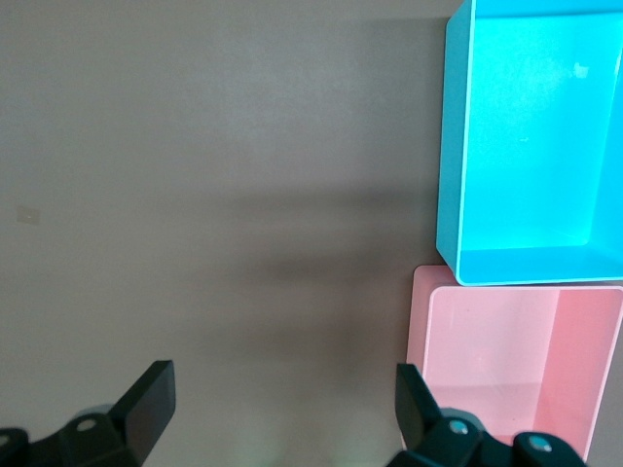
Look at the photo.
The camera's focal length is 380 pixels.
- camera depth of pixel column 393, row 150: 49.7 centimetres
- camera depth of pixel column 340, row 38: 46.2 centimetres
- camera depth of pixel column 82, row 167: 49.5 centimetres
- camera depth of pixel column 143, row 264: 53.1 centimetres
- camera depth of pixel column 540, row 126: 49.3 centimetres
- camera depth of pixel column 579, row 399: 51.9 centimetres
